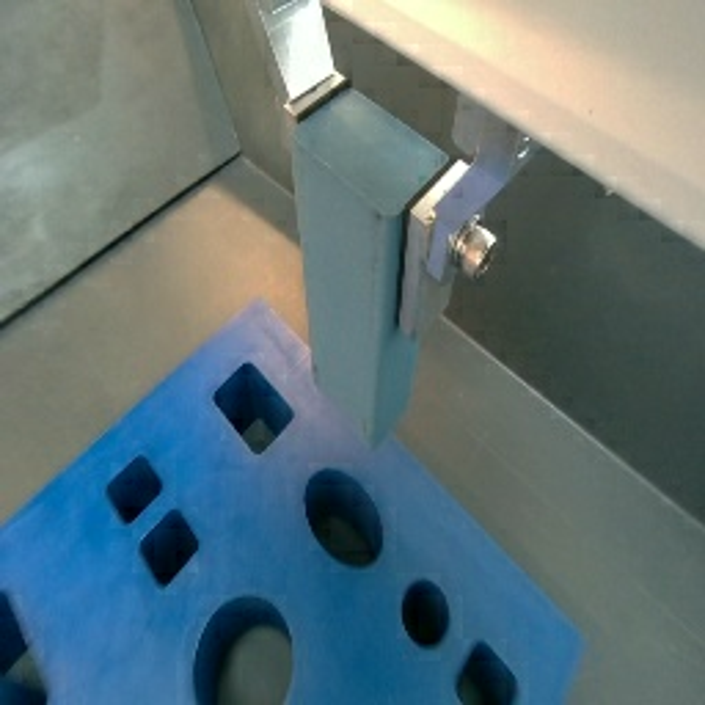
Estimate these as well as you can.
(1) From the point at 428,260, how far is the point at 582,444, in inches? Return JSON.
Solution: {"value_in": 9.5}
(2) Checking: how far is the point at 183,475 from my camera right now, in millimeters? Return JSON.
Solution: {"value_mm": 224}
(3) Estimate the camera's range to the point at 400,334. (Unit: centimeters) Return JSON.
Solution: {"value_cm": 14.0}
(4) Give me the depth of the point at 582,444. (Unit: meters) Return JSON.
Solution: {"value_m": 0.293}
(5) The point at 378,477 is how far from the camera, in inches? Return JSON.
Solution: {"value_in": 8.9}
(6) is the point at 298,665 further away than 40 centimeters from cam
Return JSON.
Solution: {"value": false}
